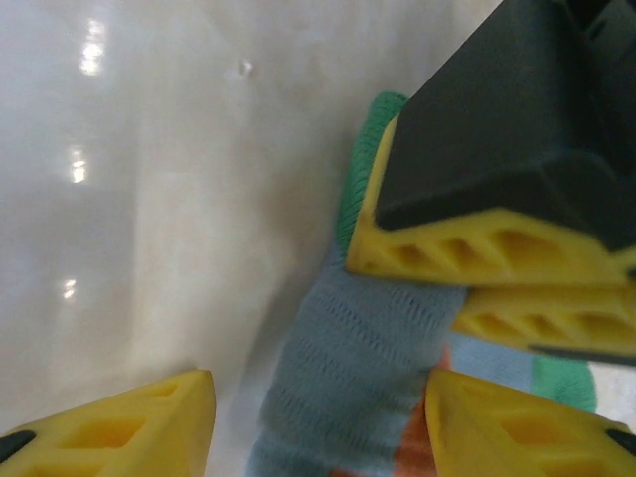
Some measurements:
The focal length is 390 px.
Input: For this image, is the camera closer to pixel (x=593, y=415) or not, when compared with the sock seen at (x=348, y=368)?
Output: yes
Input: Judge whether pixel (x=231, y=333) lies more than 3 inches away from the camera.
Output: yes
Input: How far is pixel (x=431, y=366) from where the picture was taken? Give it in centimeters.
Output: 9.2 centimeters
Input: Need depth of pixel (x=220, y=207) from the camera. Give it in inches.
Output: 3.9 inches
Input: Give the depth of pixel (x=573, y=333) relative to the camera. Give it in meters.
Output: 0.071 meters
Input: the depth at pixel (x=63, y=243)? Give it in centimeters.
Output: 7.9 centimeters
